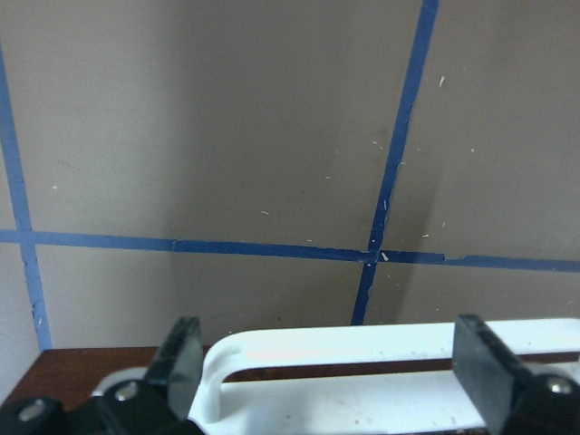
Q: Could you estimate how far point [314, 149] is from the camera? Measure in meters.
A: 0.27 meters.
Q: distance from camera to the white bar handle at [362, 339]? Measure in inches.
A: 7 inches.
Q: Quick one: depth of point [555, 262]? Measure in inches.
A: 13 inches.
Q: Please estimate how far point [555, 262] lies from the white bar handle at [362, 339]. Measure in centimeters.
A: 23 centimeters.
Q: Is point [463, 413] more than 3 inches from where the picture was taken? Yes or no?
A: Yes.
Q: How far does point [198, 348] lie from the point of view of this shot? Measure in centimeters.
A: 14 centimeters.
